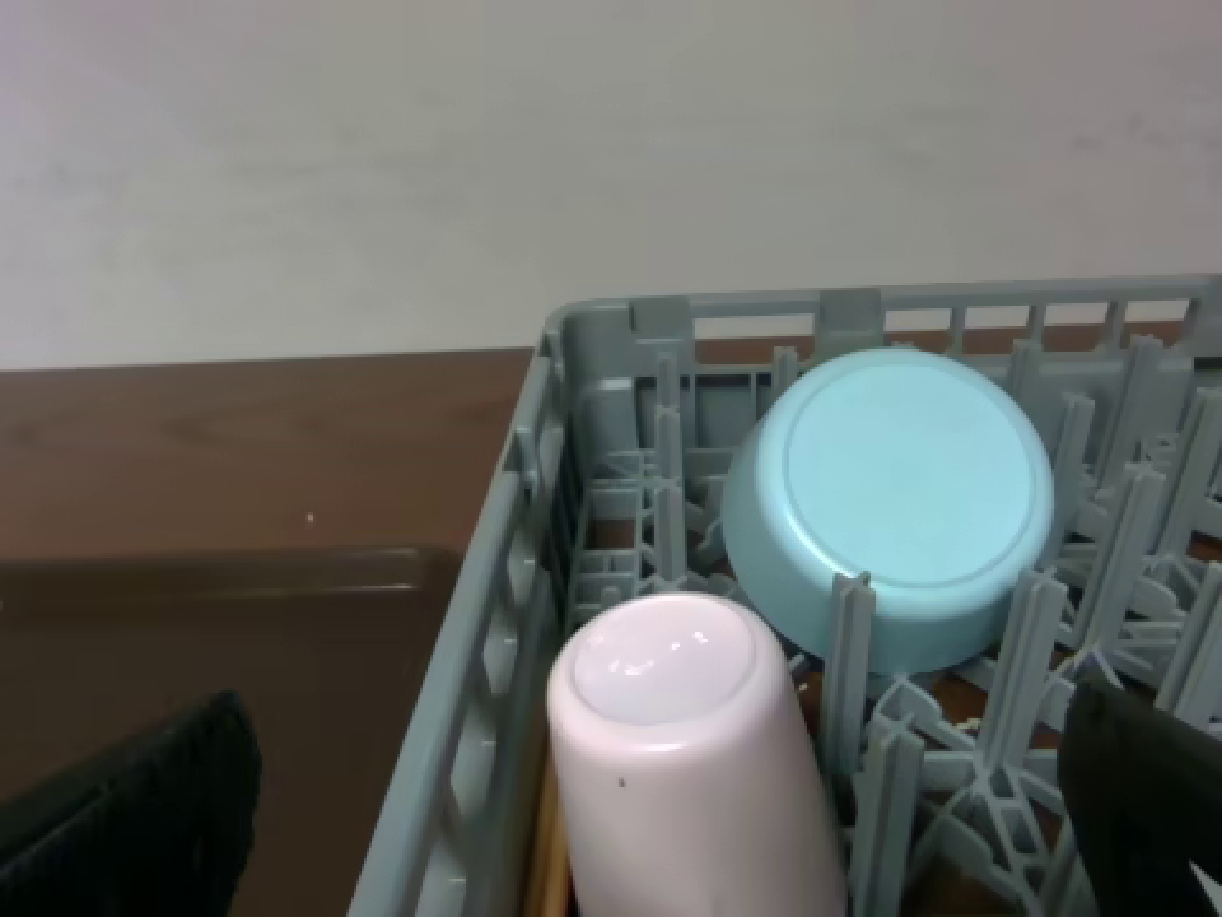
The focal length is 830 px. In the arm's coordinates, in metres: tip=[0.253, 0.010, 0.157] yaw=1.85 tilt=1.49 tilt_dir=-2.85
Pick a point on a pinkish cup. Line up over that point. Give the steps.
Pinkish cup: at (675, 742)
Where the gripper would land: below the picture
Offset right in the picture ~ 0.002 m
Offset up in the picture ~ 0.055 m
Picture right, in the arm's axes = (cos(yaw), sin(yaw)) = (cos(1.85), sin(1.85)) = (-0.276, 0.961)
Picture up, in the arm's axes = (-sin(yaw), cos(yaw)) = (-0.961, -0.276)
Move = offset right * picture right + offset up * picture up = 0.002 * (-0.276, 0.961) + 0.055 * (-0.961, -0.276) = (-0.053, -0.013) m
Target = tip + move = (0.253, 0.010) + (-0.053, -0.013) = (0.200, -0.003) m
Distance to move = sqrt((-0.053)**2 + (-0.013)**2) = 0.055 m
Already lined up (within 0.02 m)? 0.055 >= 0.02, so no
